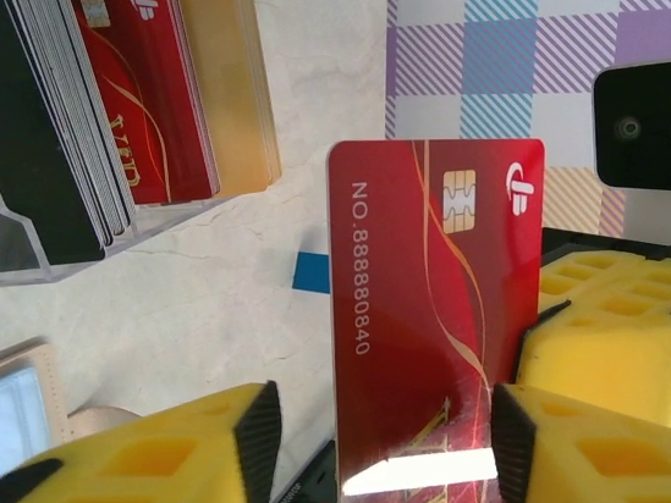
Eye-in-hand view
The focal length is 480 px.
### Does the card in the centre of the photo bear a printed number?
Yes, the card in the centre bears a printed number.

### The gripper needs to line up with the red credit card at column 439, row 299; what side-to-side move does that take? Measure in cm. No need to be exact.
Right: 1 cm

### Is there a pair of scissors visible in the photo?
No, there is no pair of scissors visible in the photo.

### To aim at the red credit card at column 439, row 299, must I shift up or down in what my camera sees?
Up

### Need depth of the red credit card at column 439, row 299 from the camera. Measure in cm. No need to be exact.
9 cm

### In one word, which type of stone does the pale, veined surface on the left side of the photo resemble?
Marble

